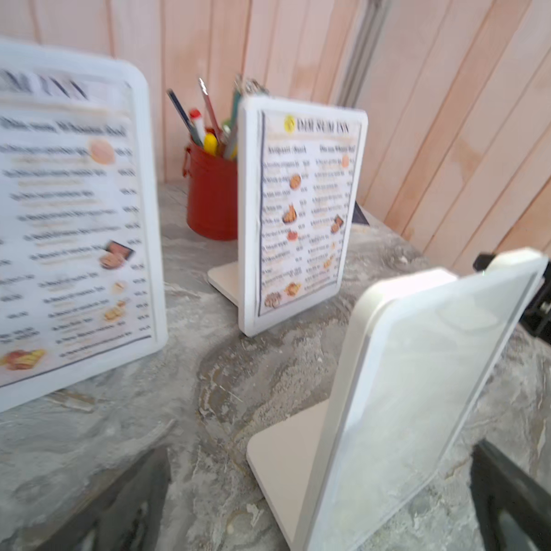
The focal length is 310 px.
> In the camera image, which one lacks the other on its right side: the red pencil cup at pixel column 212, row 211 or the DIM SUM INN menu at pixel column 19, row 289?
the red pencil cup
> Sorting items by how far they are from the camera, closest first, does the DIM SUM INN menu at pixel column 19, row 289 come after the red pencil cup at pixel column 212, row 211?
no
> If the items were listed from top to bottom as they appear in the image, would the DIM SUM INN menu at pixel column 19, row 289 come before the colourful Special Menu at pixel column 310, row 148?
no
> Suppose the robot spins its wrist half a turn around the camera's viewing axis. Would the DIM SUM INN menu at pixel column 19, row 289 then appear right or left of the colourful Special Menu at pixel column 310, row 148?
right
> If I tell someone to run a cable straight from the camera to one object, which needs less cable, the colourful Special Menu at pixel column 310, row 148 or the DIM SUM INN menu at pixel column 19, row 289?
the DIM SUM INN menu
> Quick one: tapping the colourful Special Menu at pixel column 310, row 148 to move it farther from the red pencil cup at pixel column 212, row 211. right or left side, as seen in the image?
left
